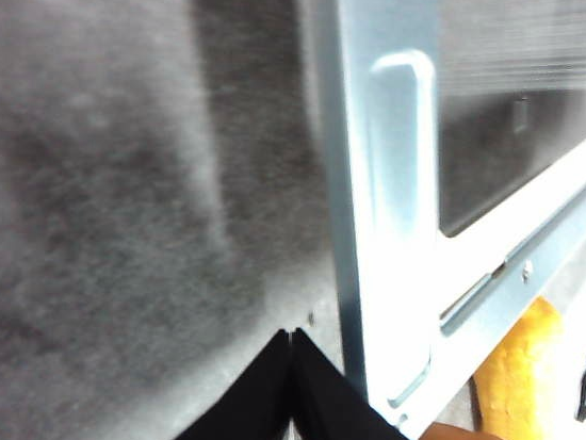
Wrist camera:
Query: What's the distance from my viewpoint to the table at (102,235)?
Result: 9.5 centimeters
Query: How far off is the lowered door at (390,181) from whoever took this picture?
Result: 9.1 centimeters
Query: How far away does the point at (255,249) sit from the point where this was shot?
Result: 12.5 centimeters
Query: Quick one: depth of the point at (399,12)?
Result: 8.5 centimeters
